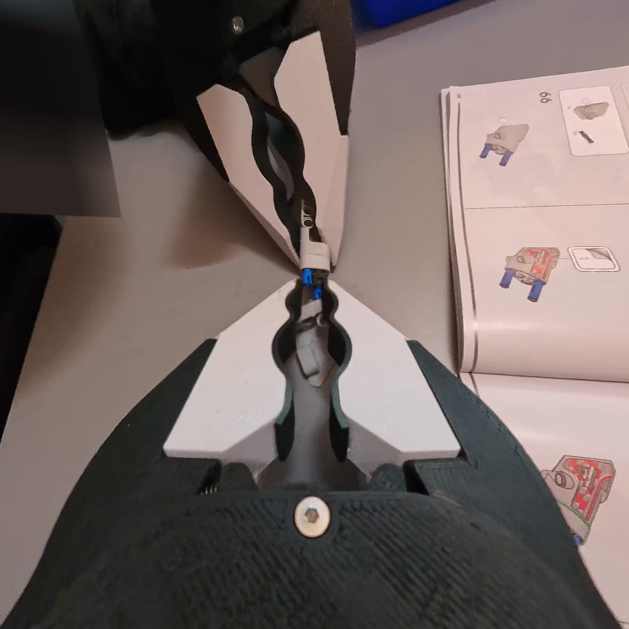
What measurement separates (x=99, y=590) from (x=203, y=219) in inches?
8.19

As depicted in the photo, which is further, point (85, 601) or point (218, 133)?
point (218, 133)

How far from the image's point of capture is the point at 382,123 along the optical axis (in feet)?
0.693

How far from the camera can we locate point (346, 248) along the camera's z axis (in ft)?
0.594

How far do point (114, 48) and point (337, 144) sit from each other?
20.3cm

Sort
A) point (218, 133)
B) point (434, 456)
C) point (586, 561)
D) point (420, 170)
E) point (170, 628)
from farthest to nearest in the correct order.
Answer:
point (420, 170) > point (218, 133) > point (586, 561) > point (434, 456) > point (170, 628)

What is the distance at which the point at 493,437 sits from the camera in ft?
0.221

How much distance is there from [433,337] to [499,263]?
48mm

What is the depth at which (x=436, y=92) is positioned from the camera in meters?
0.211

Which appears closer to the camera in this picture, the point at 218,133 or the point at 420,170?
the point at 218,133

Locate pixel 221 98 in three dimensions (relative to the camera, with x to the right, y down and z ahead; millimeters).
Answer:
(-45, -105, 143)

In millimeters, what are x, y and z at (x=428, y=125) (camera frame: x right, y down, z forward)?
(78, -129, 201)

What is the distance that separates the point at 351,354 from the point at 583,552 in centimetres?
11.0

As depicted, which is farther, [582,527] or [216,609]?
[582,527]

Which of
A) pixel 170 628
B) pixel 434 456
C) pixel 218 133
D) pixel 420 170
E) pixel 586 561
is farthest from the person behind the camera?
pixel 420 170

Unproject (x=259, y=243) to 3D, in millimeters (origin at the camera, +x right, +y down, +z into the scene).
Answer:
(-36, -47, 196)

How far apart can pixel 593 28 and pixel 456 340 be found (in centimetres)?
24.6

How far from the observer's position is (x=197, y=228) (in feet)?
0.695

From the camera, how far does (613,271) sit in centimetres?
13.3

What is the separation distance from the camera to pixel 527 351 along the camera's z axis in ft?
0.424

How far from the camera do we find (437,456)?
0.210ft

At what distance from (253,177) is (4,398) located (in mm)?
225

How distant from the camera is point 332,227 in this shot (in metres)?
0.158
